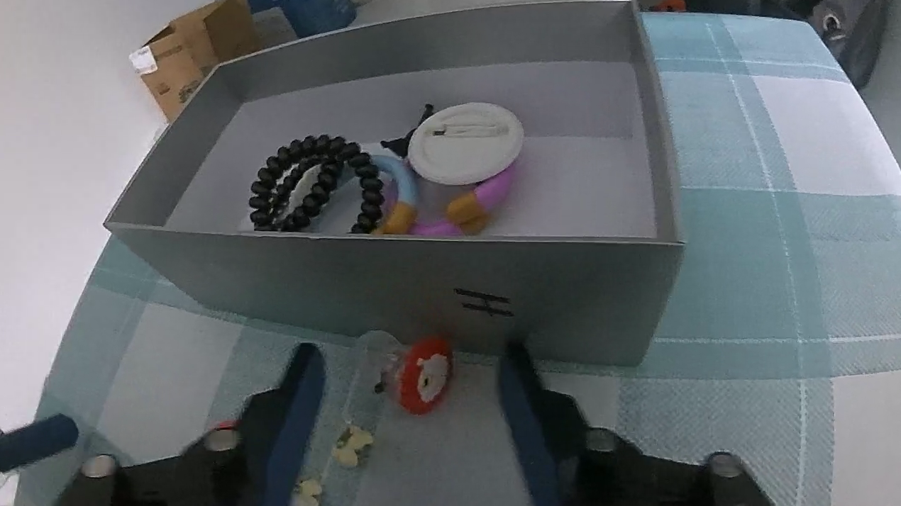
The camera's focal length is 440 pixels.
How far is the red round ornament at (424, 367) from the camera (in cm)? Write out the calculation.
Real size ≈ 2.3 cm
Edge pixels: (411, 414), (434, 337)
Apparent size = √((434 − 411)² + (414 − 337)²) = 80 px
Distance from the camera = focal length × real size ÷ apparent size = 440 × 2.3 ÷ 80 = 12.6 cm
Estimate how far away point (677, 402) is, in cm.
10.1
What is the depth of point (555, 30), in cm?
12.9
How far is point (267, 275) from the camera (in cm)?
11.8
